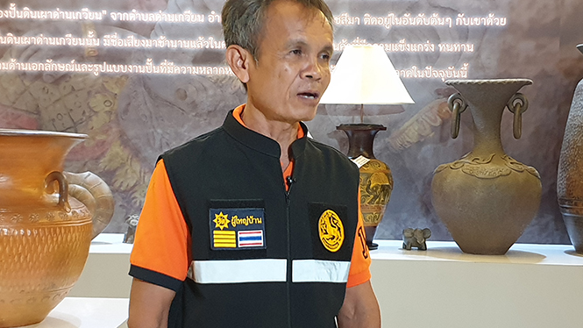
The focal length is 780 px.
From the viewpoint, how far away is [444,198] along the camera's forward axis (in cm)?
347

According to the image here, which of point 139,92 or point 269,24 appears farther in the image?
point 139,92

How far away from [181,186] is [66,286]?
613 millimetres

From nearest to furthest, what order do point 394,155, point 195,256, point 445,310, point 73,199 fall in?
point 195,256 < point 73,199 < point 445,310 < point 394,155

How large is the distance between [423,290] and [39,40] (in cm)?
230

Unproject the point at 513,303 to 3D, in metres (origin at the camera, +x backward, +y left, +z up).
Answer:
(-3.14, -0.89, -0.56)

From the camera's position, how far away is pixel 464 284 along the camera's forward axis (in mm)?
3166

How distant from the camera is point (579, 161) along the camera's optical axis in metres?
3.49

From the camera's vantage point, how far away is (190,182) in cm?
142

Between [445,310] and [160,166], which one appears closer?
[160,166]

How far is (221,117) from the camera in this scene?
157 inches

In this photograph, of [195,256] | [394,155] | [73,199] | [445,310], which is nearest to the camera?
[195,256]

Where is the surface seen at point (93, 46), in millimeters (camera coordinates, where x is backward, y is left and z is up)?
(-3970, 1010, 597)

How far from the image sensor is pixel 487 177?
3.38 metres

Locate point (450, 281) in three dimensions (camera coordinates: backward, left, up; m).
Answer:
(-3.17, -0.65, -0.48)

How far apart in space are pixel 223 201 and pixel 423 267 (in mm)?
1910

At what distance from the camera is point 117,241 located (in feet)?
12.2

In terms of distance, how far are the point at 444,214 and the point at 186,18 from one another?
162 cm

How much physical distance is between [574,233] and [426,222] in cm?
73

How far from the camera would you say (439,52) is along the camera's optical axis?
12.8 ft

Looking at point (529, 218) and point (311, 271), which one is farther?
point (529, 218)

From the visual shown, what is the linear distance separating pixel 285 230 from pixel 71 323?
73 centimetres

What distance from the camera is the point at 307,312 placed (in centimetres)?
145
